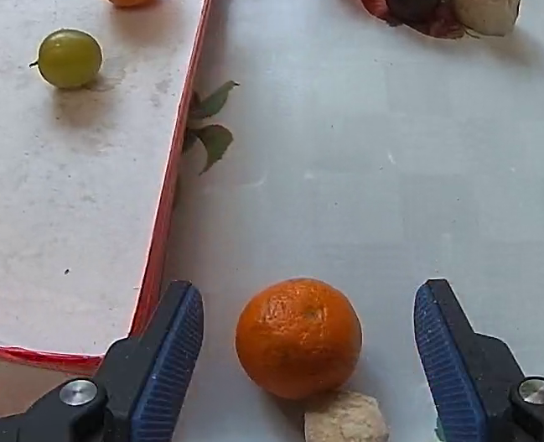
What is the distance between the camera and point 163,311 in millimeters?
That's 106 millimeters.
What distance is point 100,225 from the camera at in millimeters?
I'd say 181 millimeters.
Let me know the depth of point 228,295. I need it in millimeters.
The depth is 172 millimeters.
